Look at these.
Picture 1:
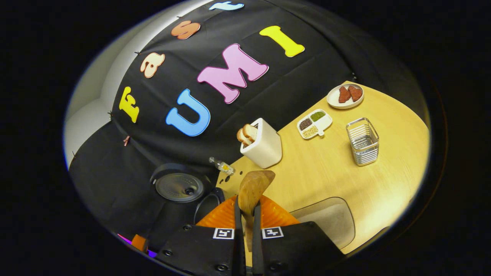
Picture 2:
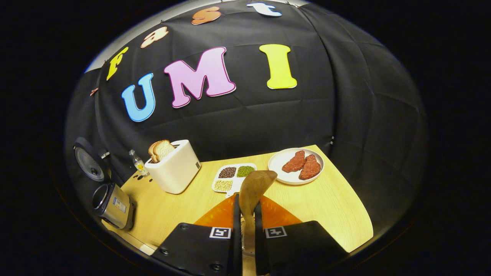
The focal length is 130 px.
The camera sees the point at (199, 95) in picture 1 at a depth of 0.669 m.
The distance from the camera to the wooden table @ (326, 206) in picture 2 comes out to 0.215 m.
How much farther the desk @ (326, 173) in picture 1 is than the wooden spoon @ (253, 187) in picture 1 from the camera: 0.203 m.
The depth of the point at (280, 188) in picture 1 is 0.408 m.
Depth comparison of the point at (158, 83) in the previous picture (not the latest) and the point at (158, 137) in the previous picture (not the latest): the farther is the point at (158, 137) in the previous picture (not the latest).
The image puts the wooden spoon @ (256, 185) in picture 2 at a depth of 0.106 m.
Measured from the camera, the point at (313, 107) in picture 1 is 0.589 m away.
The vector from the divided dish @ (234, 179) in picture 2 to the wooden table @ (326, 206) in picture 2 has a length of 0.308 m.
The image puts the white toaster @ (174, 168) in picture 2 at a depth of 0.369 m.
